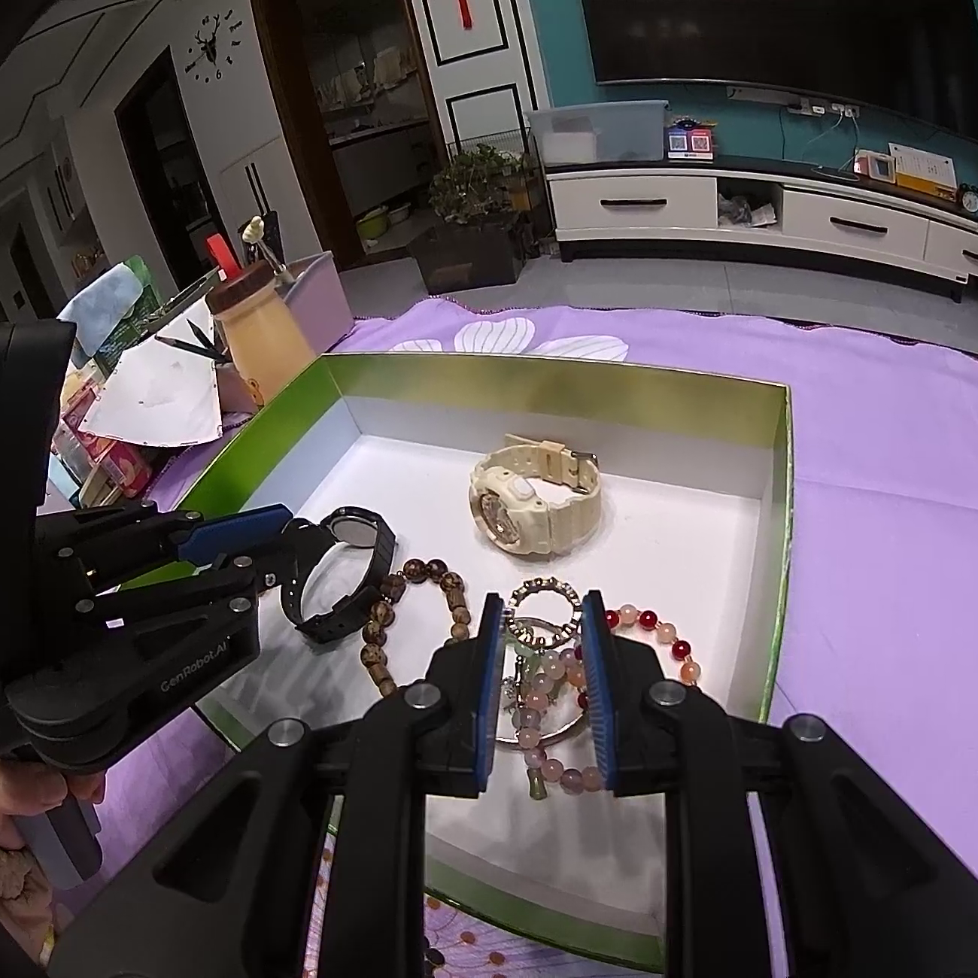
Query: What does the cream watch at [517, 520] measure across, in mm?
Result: 62 mm
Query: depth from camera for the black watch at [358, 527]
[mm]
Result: 230 mm
